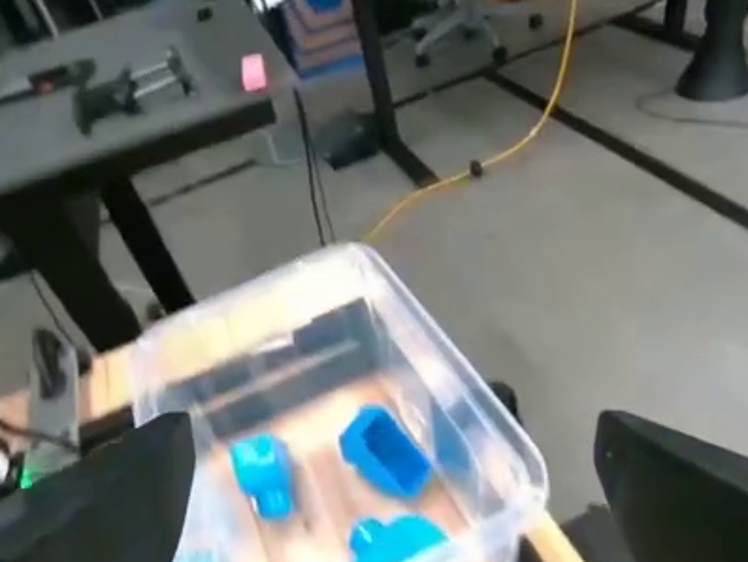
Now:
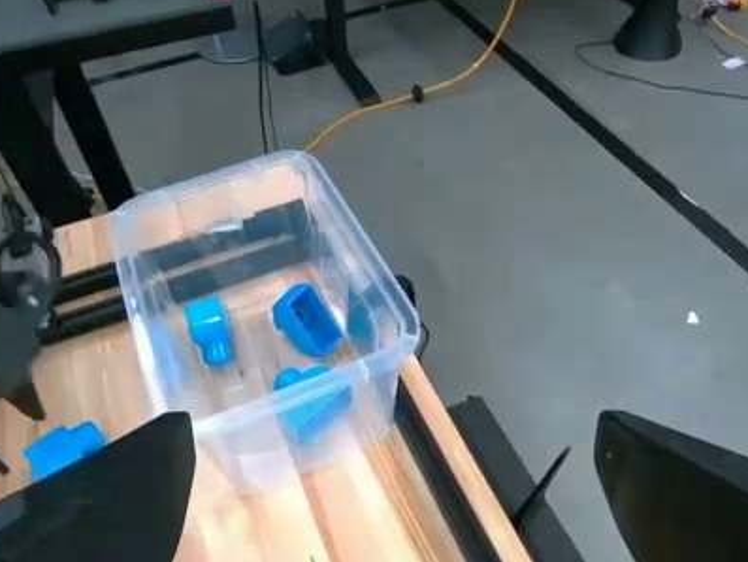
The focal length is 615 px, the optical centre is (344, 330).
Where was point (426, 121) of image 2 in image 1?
[491, 196]
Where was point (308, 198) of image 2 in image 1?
[369, 296]
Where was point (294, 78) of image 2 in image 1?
[349, 170]
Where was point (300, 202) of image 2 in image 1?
[361, 302]
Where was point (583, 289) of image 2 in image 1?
[695, 353]
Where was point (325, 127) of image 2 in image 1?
[383, 214]
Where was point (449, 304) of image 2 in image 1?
[542, 386]
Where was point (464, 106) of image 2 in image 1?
[527, 175]
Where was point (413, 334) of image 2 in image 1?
[540, 487]
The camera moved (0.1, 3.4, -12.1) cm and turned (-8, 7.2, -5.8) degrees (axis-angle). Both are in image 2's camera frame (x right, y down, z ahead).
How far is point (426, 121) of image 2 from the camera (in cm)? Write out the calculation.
In image 1: (491, 196)
Lens distortion: small
With the camera's turn undone = (491, 196) rotated by (8, -7.2, 5.8) degrees = (433, 119)
Shift in x = 433 - 426 = 7 px, too small to triangulate
Estimated depth ~ 229.9 cm
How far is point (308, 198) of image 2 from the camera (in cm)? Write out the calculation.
In image 1: (369, 296)
Lens distortion: small
With the camera's turn undone = (369, 296) rotated by (8, -7.2, 5.8) degrees = (299, 207)
Shift in x = 299 - 308 = -9 px, too small to triangulate
Estimated depth ~ 58.2 cm
